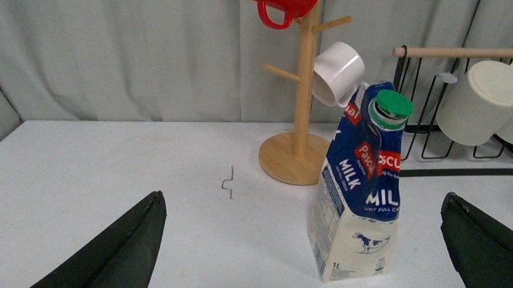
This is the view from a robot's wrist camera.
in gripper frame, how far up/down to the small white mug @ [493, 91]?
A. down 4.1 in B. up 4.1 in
A
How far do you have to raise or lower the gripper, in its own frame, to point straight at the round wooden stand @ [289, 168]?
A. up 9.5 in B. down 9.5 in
B
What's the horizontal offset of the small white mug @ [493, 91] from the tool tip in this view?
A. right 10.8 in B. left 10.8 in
A
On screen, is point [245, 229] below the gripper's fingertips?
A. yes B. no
A
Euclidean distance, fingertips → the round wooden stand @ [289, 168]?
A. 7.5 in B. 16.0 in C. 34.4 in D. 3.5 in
B
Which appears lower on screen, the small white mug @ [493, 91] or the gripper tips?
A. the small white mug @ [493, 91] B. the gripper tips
B
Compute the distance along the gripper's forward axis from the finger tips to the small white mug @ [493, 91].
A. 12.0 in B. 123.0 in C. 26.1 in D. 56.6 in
A
